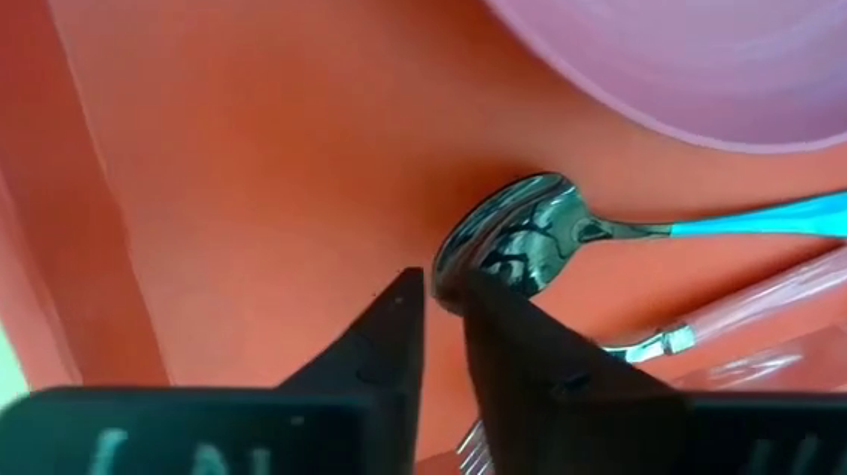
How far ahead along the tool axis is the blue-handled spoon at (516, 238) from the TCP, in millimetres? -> About 20 mm.
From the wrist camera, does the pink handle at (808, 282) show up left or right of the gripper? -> Going by the photo, right.
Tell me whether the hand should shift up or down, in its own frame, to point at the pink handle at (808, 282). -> Move the gripper down.
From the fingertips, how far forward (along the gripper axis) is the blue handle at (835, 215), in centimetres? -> 7.8 cm ahead.
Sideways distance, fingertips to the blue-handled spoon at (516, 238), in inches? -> 0.8 in right, roughly.
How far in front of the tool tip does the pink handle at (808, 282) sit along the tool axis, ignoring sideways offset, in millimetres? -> Close to 78 mm.
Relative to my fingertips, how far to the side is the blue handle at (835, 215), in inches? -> Roughly 6.2 in right.
